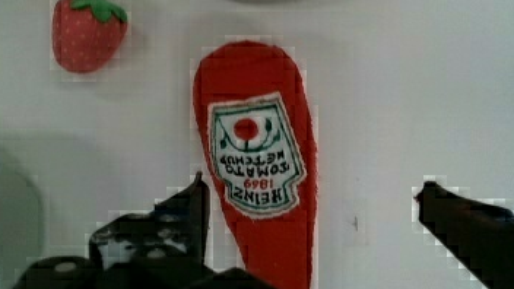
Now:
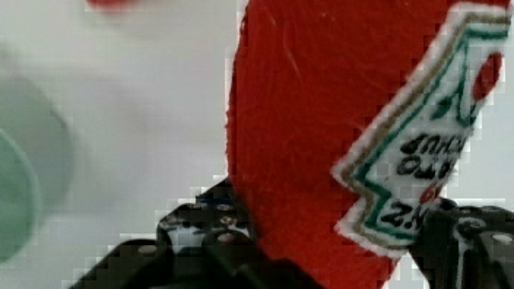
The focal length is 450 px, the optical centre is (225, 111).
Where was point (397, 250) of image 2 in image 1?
moved
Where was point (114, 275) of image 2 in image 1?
on the gripper
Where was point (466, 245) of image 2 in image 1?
on the gripper
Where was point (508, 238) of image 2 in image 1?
on the gripper
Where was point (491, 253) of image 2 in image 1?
on the gripper
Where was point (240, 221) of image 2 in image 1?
on the gripper
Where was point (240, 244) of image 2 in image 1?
on the gripper
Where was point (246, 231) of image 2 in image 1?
on the gripper
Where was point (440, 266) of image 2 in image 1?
on the gripper
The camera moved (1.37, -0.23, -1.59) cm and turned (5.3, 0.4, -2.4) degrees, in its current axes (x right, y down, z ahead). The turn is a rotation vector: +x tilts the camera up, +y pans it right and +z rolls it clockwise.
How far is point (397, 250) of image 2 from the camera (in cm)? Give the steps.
Match in image 1: it moved, so can't triangulate
Depth by eye ~ 13.1 cm
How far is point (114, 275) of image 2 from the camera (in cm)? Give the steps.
Match in image 1: it moves with the camera, so can't triangulate
Depth by eye ~ 9.4 cm
